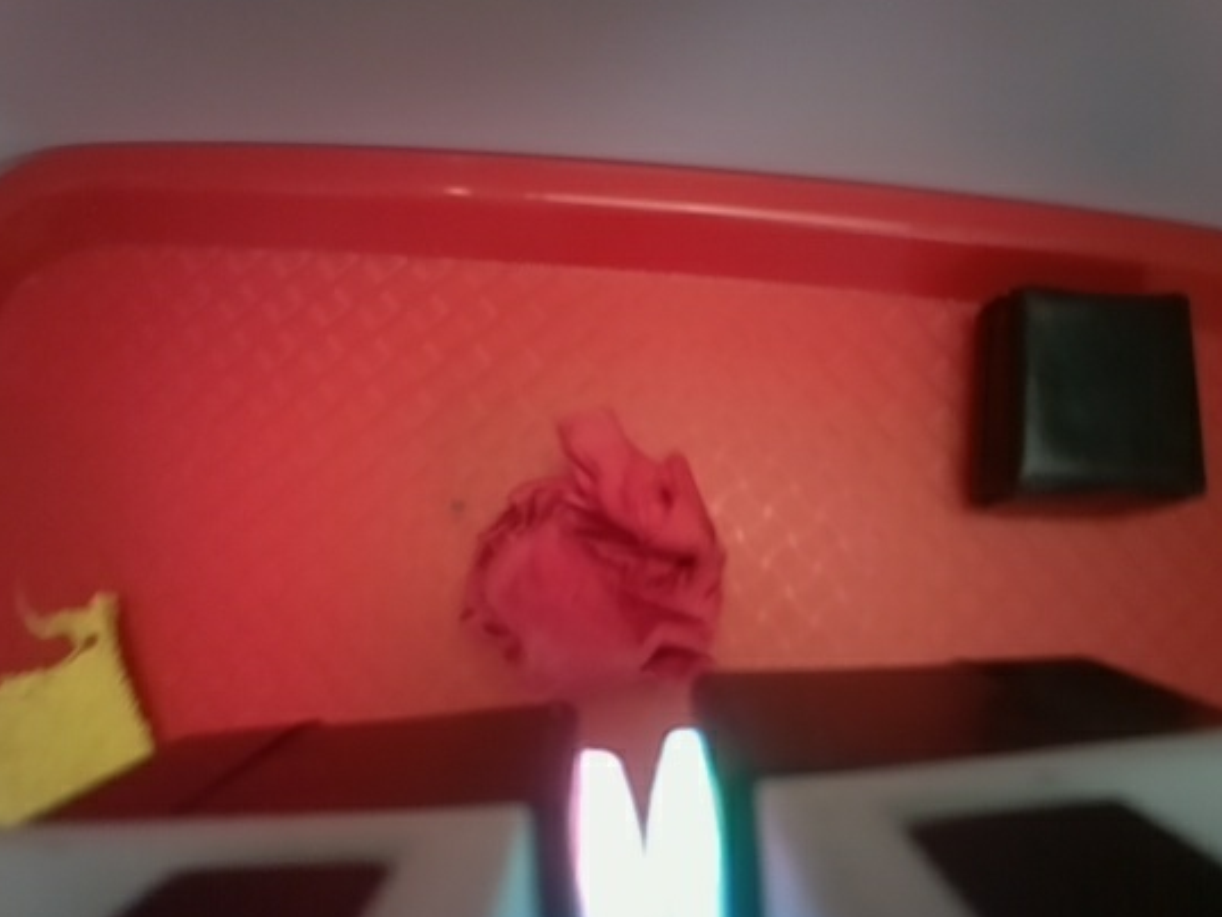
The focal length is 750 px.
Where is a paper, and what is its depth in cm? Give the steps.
Pixel: (597, 574)
Edges: (535, 683), (688, 469)
Size in pixels = √((688 - 535)² + (683 - 469)²) = 263 px
True size ≈ 5.9 cm
Depth = focal length · true size / size in pixels = 750 · 5.9 / 263 = 16.8 cm
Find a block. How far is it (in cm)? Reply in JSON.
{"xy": [1086, 397], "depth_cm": 15.5}
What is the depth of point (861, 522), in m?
0.175
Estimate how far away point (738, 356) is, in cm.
17.8
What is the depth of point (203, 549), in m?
0.170
